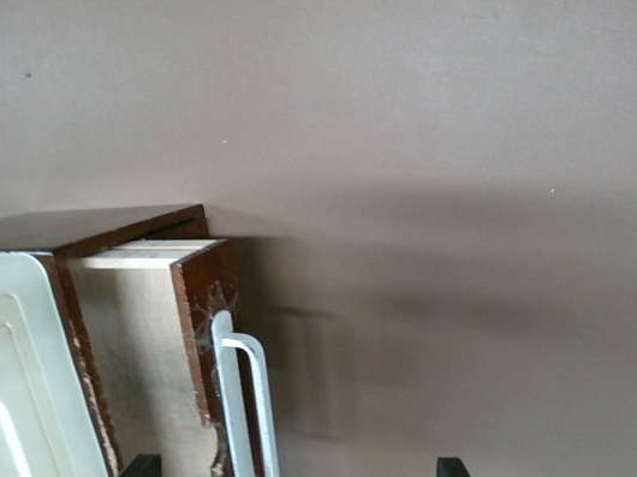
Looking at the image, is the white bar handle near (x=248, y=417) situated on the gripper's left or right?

Looks like left.

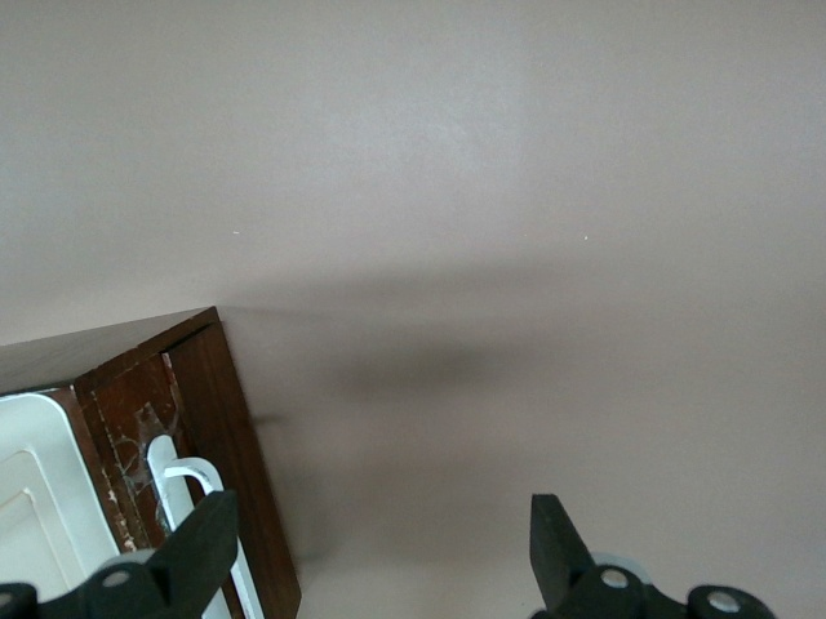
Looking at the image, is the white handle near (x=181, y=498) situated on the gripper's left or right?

Looks like left.

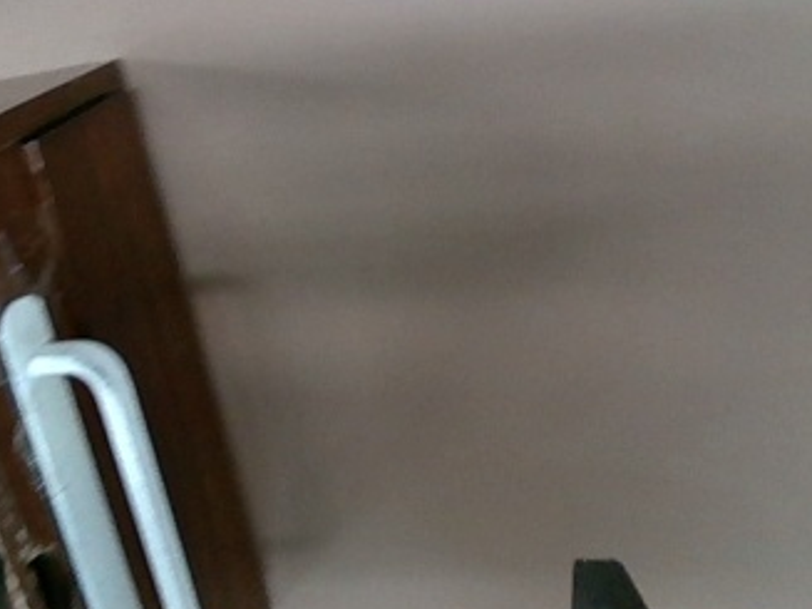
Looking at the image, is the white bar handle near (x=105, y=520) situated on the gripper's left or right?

Looks like left.

